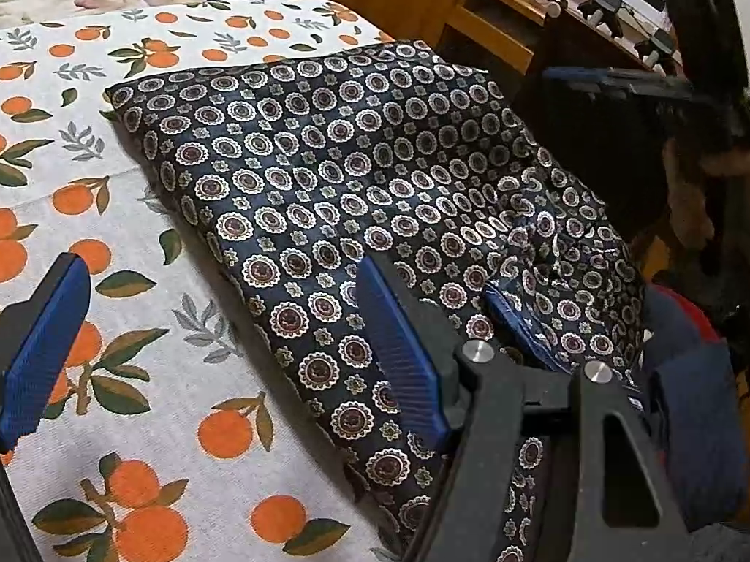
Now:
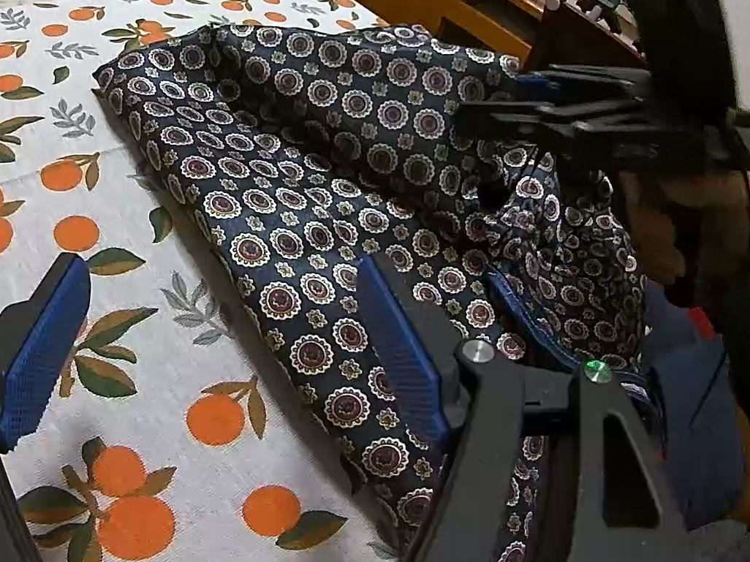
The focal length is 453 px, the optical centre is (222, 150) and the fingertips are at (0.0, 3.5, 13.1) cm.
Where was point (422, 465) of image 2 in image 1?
[423, 474]
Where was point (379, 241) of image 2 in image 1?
[382, 256]
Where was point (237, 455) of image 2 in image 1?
[246, 467]
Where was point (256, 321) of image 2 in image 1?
[267, 339]
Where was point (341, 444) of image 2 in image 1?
[345, 455]
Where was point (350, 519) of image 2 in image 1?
[353, 527]
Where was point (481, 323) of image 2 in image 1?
[480, 336]
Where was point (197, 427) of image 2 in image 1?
[207, 441]
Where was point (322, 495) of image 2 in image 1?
[327, 504]
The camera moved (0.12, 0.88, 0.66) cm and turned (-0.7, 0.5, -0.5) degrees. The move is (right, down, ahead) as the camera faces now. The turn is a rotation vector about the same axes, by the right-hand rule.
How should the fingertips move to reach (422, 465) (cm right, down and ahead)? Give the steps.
In image 1: (423, 474)
Lens distortion: too large to triangulate
Estimated depth ~ 11.4 cm
Right of the camera ~ 6.7 cm
Down from the camera ~ 10.6 cm
From the fingertips = (right, down, depth) - fingertips = (6.7, 10.6, 11.4) - (0.0, 3.5, 13.1) = (6.7, 7.1, -1.7) cm
Between the fingers? no
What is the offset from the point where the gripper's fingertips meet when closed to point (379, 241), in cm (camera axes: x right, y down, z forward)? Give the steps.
In image 1: (382, 256)
Lens distortion: too large to triangulate
Estimated depth ~ 20.2 cm
Right of the camera ~ 7.4 cm
Down from the camera ~ 4.3 cm
From the fingertips = (right, down, depth) - fingertips = (7.4, 4.3, 20.2) - (0.0, 3.5, 13.1) = (7.4, 0.8, 7.1) cm
Between the fingers? no
